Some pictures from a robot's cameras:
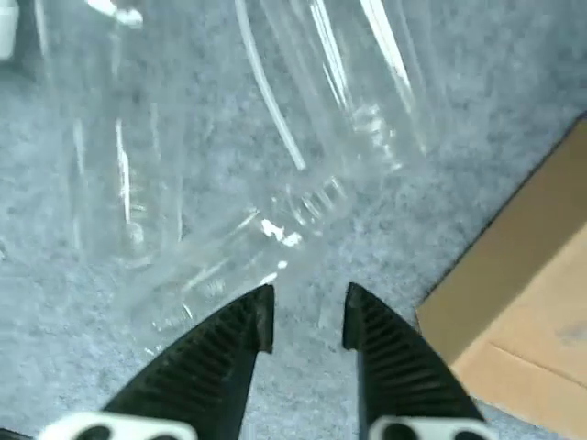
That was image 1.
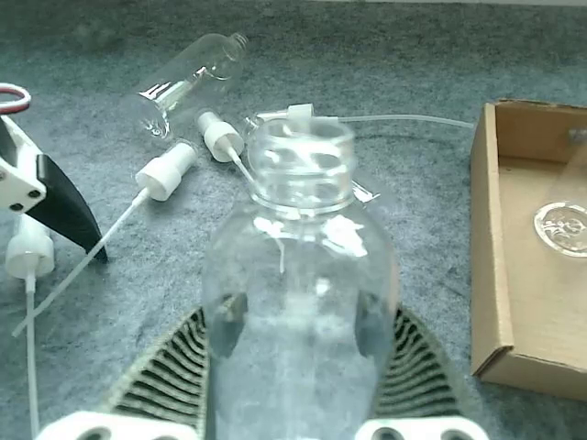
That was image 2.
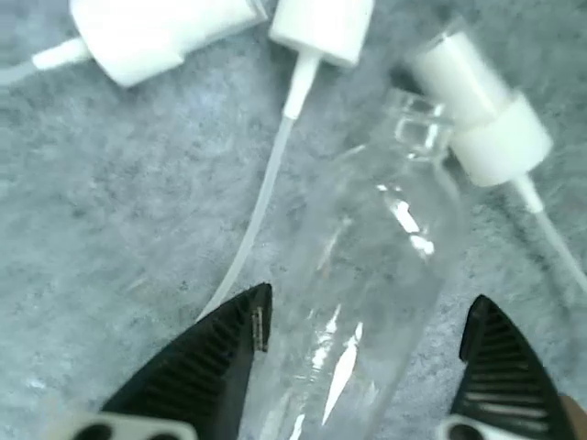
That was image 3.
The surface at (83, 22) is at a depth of 9.8cm.
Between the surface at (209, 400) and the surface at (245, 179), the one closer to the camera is the surface at (209, 400).
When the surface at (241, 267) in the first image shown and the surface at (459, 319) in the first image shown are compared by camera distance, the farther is the surface at (241, 267) in the first image shown.
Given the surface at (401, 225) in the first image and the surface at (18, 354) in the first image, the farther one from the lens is the surface at (18, 354) in the first image.
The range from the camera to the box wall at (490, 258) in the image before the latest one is 19.1cm.
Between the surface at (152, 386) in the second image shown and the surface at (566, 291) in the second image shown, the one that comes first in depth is the surface at (152, 386) in the second image shown.
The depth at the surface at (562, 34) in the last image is 12.1cm.
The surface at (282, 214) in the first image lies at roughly 17.9cm from the camera.
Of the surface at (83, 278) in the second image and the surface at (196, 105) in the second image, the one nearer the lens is the surface at (83, 278) in the second image.
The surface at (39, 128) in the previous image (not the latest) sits 31.9cm from the camera.
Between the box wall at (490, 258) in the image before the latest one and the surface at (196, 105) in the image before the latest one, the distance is 24.1cm.
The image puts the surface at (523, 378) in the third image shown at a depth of 8.5cm.
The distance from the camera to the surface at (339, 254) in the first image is 18.7cm.
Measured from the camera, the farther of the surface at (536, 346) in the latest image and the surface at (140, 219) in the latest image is the surface at (536, 346) in the latest image.
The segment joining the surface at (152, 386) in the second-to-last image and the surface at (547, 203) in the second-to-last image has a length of 24.2cm.
